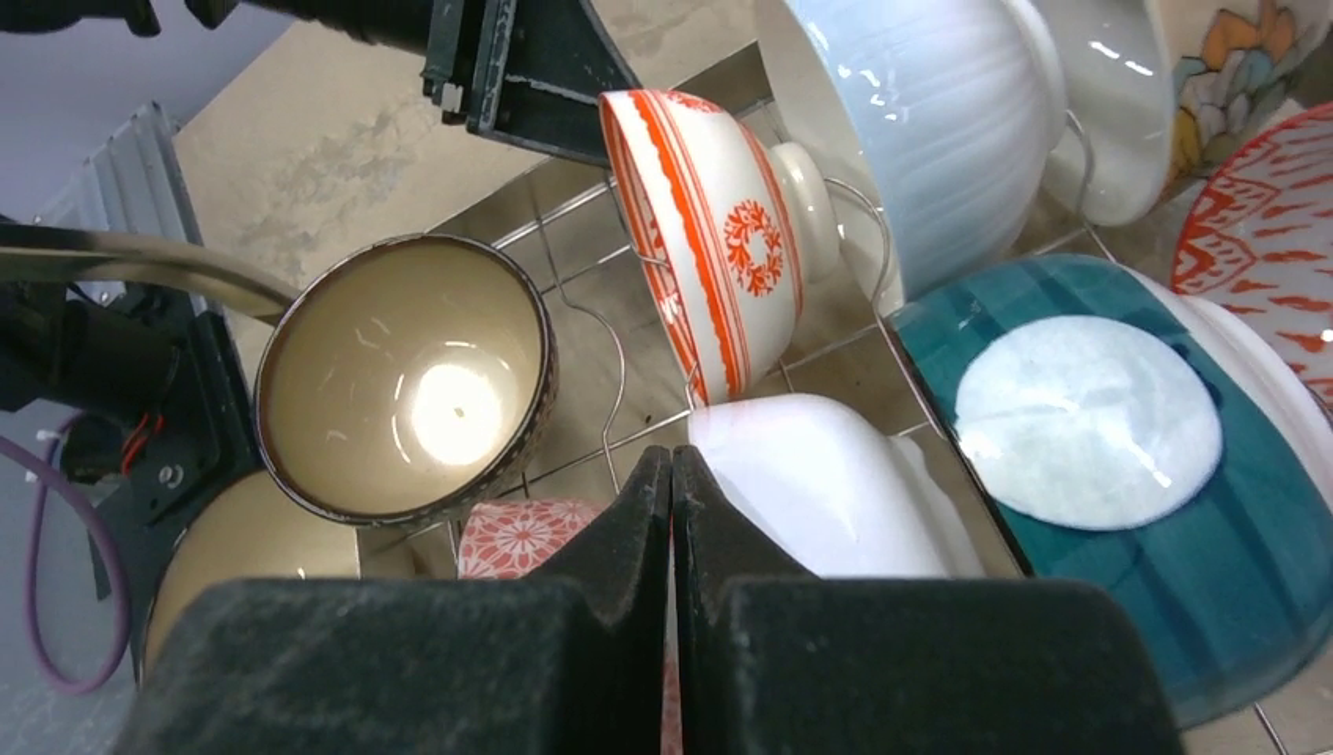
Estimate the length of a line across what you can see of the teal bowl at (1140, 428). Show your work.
Actual span ≈ 9.2 cm
Edge pixels: (1043, 256), (1282, 683)
Apparent span = sqrt((1282 - 1043)^2 + (683 - 256)^2) = 489 px
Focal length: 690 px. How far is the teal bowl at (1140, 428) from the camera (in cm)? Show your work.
Distance = focal length * actual span / apparent span = 690 * 9.2 / 489 = 13.0 cm
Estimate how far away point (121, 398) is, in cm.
41.8
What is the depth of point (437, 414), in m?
0.265
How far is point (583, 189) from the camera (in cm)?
37.6
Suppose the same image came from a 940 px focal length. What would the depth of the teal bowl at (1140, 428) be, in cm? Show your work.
Distance = focal length * actual span / apparent span = 940 * 9.2 / 489 = 17.7 cm
